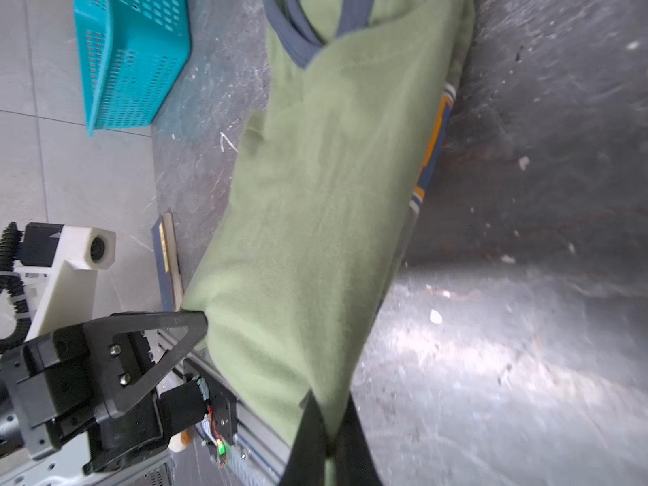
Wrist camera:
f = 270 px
range to the spot at pixel x=564, y=56: 12.3 cm
range to the spot at pixel x=525, y=235: 13.9 cm
range to the spot at pixel x=468, y=22: 14.7 cm
range to the spot at pixel x=415, y=52: 15.2 cm
